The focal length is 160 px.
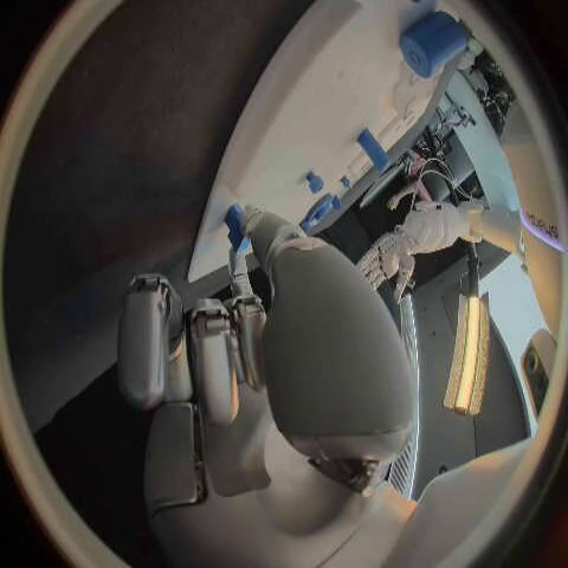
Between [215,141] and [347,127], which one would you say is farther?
[347,127]

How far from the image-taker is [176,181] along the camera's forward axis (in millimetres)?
76

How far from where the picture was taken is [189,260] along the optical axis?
14.8 centimetres

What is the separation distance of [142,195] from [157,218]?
20mm

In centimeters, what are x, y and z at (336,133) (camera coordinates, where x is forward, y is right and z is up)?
(10.3, 4.6, 9.7)

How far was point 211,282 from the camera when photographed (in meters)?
0.240

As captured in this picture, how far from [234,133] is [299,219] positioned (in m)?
0.225

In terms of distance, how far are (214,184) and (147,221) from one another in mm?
49

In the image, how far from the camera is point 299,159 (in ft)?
0.346

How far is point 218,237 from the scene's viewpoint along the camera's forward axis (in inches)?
5.64

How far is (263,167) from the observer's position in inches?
3.53

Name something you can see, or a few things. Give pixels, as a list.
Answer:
- big blue cylinder (431, 40)

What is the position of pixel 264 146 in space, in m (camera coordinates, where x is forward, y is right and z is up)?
(0.075, -0.008, 0.060)

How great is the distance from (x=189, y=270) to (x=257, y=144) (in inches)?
4.94

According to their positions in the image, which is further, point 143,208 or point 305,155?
point 305,155

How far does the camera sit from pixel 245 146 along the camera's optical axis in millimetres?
76

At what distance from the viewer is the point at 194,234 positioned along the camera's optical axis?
125mm

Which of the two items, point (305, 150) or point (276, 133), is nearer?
point (276, 133)
